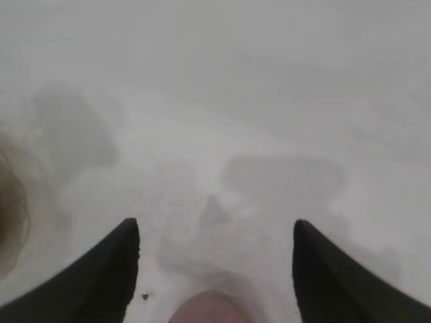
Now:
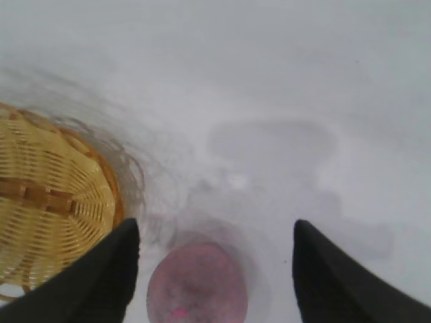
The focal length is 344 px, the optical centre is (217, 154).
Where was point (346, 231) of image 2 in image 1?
hidden
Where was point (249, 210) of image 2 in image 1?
[256, 261]
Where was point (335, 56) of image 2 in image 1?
[328, 108]
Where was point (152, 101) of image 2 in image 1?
[159, 157]
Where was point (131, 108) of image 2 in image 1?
[139, 165]
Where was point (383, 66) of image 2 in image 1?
[375, 115]
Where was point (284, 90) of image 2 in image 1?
[283, 141]
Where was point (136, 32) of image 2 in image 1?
[142, 95]
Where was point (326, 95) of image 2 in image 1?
[323, 145]
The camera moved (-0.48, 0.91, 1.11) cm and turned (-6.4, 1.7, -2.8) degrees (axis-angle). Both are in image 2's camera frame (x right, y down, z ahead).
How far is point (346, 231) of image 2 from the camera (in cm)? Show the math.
Match in image 1: hidden, so can't triangulate
Depth ≈ 22.3 cm
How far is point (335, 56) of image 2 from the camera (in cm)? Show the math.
Match in image 1: (328, 108)
Lens distortion: small
Corrected for the turn = (328, 108) rotated by (6.4, -1.7, 2.8) degrees = (322, 74)
Disparity in y = 74 - 56 = 18 px
Pixels from centre = 74 - 154 = -80 px
Depth = (focal length * move down - pixels from centre * move ahead) / disparity = (344 * 0.91 - (-80) * 1.11) / 18 = (313.04 - (-88.8)) / 18 = 401.84 / 18 = 22.3 cm
